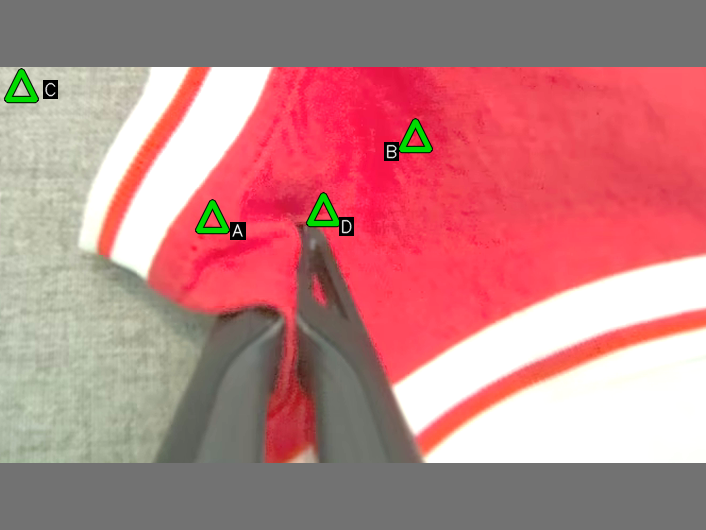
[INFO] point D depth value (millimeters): 104
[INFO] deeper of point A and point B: point B
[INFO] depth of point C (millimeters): 104
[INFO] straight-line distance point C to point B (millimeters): 90
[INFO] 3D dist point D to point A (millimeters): 25
